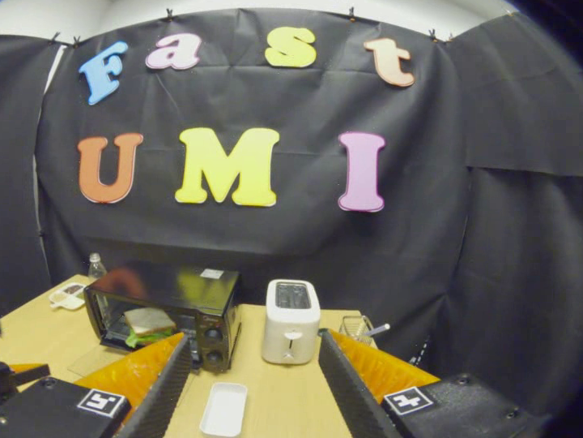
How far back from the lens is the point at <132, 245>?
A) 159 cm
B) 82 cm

B)

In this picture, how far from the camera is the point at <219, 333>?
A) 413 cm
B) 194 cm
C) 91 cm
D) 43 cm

D)

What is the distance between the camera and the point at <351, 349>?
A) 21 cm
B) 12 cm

B)

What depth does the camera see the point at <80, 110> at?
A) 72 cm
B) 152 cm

A)

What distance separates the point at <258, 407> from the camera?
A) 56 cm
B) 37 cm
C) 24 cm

B)

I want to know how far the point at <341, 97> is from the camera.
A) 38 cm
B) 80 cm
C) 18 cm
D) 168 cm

B)

